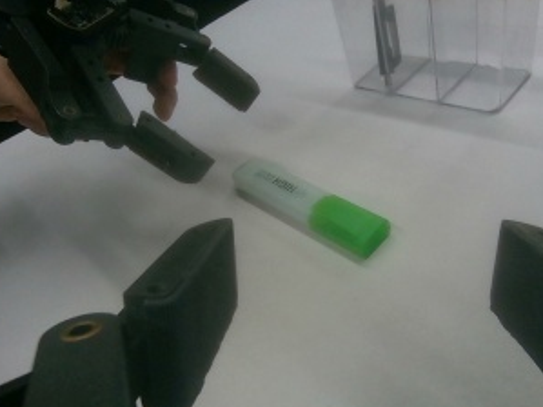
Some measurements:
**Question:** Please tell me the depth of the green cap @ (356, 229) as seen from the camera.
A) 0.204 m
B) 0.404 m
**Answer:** A

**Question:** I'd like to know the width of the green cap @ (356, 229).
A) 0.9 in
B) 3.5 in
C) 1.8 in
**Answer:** A

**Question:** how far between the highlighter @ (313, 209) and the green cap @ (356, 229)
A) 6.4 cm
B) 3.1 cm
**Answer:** B

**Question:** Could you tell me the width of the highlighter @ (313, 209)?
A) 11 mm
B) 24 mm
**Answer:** B

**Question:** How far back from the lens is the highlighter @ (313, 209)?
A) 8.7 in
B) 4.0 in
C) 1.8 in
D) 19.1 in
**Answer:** A

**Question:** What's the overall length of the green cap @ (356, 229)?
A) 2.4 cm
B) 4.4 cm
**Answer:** B

